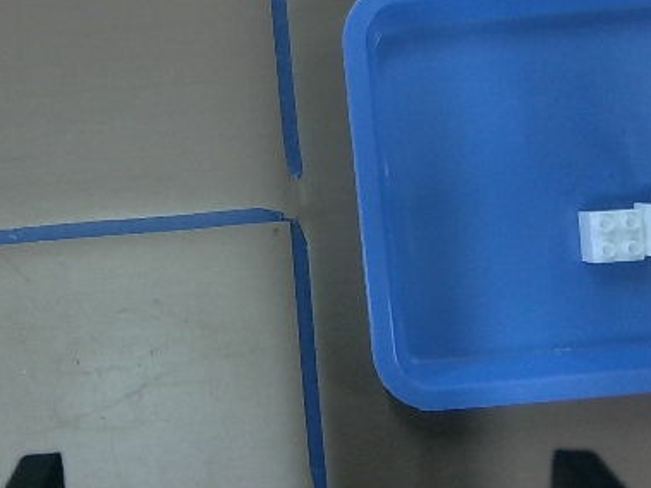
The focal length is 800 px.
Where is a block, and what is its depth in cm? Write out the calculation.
Pixel: (610, 232)
Opposite edges: (581, 236), (643, 236)
Span in the image = 643 - 581 = 62 px
Real span: about 3.7 cm
Distance = focal length * real span / span in the image = 800 * 3.7 / 62 = 47.7 cm
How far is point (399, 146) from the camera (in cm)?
52.1
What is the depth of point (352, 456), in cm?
51.7
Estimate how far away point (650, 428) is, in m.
0.513
